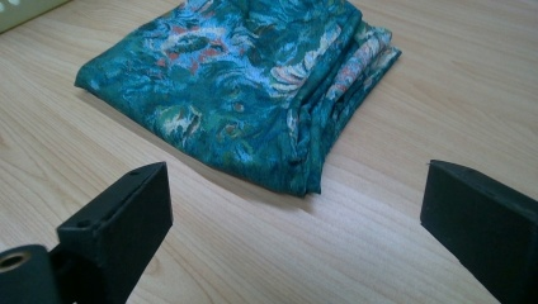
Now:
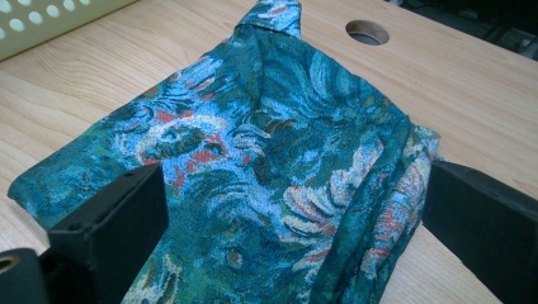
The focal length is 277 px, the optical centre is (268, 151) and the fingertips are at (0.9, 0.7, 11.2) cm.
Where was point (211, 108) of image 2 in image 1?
[212, 22]
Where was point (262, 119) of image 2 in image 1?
[251, 26]
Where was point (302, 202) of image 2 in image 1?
[285, 75]
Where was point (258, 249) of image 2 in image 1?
[255, 101]
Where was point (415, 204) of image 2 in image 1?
[366, 63]
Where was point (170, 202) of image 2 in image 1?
[189, 79]
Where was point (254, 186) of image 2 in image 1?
[249, 68]
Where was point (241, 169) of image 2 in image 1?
[239, 58]
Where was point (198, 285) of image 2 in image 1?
[214, 121]
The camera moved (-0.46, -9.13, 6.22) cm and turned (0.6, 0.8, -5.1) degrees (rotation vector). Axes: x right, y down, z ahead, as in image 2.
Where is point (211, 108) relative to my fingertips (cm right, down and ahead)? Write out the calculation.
In image 1: (212, 22)
Lens distortion: small
Without the rotation = (212, 22) rotated by (-0.6, -0.8, 5.1) degrees = (220, 21)
Parallax in y = 21 - 108 = -87 px
Pixels from centre = 21 - 151 = -130 px
Depth = (focal length * move down - pixels from centre * move ahead) / parallax = (277 * (-9.13) - (-130) * 6.22) / (-87) = (-2529.01 - (-808.6)) / (-87) = -1720.41 / (-87) = 19.8 cm
Right of the camera = (x - centre x) * depth / focal length = (211 - 268) * 19.8 / 277 = -4.1 cm
Down from the camera = (y - centre y) * depth / focal length = (108 - 151) * 19.8 / 277 = -3.1 cm
Offset = (right, down, depth) - fingertips = (-4.1, -3.1, 19.8) - (0.9, 0.7, 11.2) = (-5.0, -3.8, 8.6) cm
Is that point where the fingertips would close? no
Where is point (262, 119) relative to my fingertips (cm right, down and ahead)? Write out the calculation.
In image 1: (251, 26)
Lens distortion: small
Without the rotation = (251, 26) rotated by (-0.6, -0.8, 5.1) degrees = (258, 28)
Parallax in y = 28 - 119 = -91 px
Pixels from centre = 28 - 151 = -123 px
Depth = (focal length * move down - pixels from centre * move ahead) / parallax = (277 * (-9.13) - (-123) * 6.22) / (-91) = (-2529.01 - (-765.06)) / (-91) = -1763.95 / (-91) = 19.4 cm
Right of the camera = (x - centre x) * depth / focal length = (262 - 268) * 19.4 / 277 = -0.4 cm
Down from the camera = (y - centre y) * depth / focal length = (119 - 151) * 19.4 / 277 = -2.2 cm
Offset = (right, down, depth) - fingertips = (-0.4, -2.2, 19.4) - (0.9, 0.7, 11.2) = (-1.3, -2.9, 8.2) cm
Is that point where the fingertips would close? no
